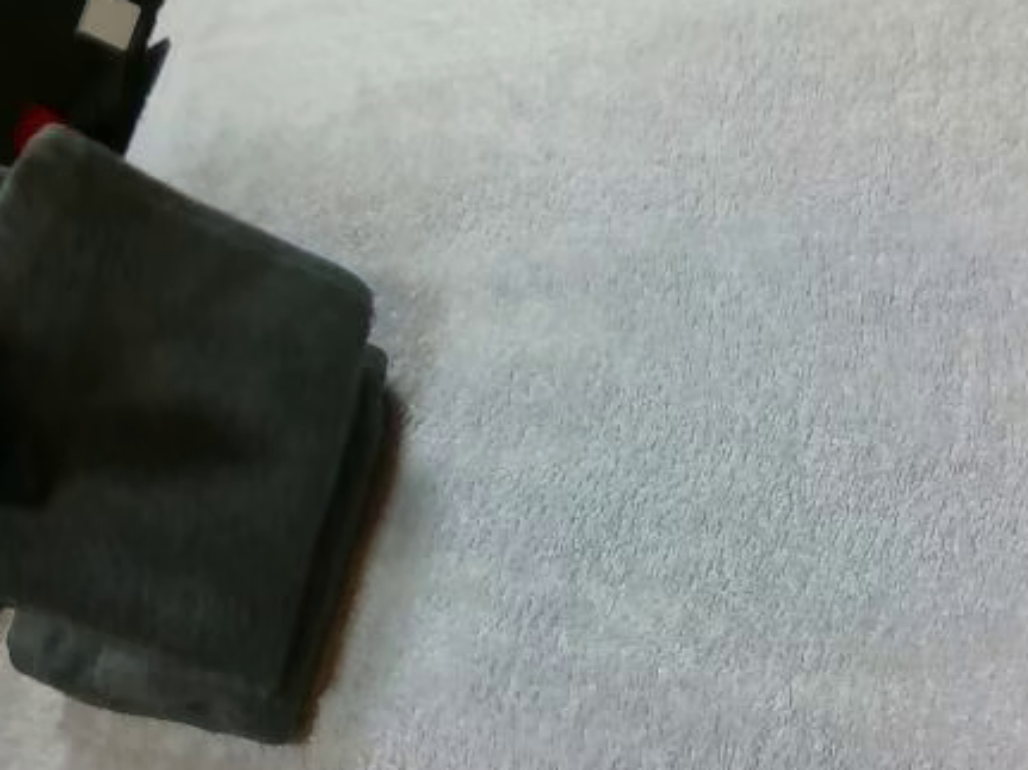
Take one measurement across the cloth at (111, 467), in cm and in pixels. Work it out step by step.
True span ≈ 14.4 cm
Edge pixels: (62, 615), (199, 206)
Apparent span = √((199 − 62)² + (615 − 206)²) = 431 px
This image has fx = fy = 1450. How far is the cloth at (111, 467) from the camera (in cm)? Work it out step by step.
Depth = focal length × true span / apparent span = 1450 × 14.4 / 431 = 48.4 cm
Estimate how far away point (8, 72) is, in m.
0.79
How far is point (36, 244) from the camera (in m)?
0.46
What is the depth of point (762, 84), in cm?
54.7
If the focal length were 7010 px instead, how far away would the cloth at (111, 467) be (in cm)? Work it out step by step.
Depth = focal length × true span / apparent span = 7010 × 14.4 / 431 = 234.2 cm
